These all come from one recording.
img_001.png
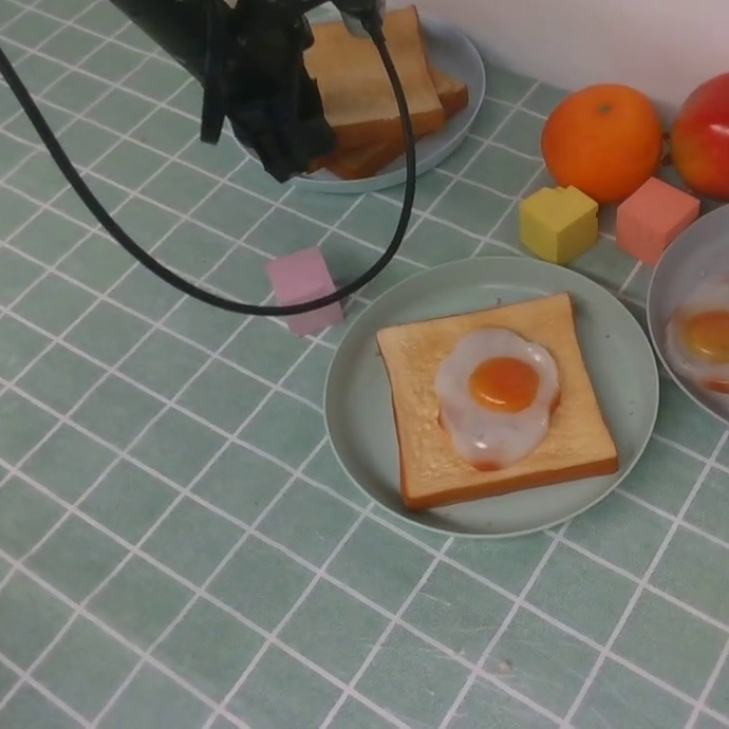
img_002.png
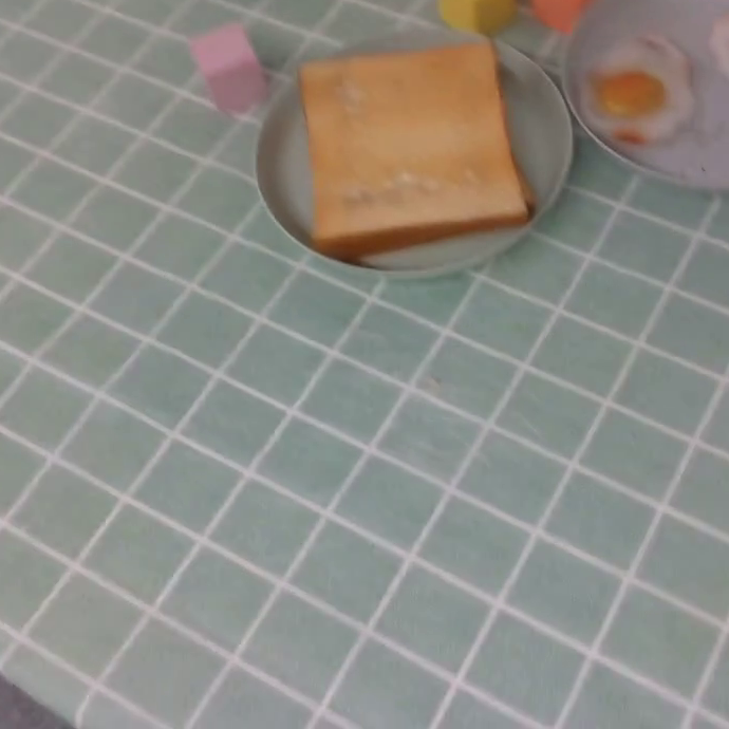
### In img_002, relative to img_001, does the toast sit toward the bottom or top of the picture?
Top

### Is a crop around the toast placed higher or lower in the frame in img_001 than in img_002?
Lower

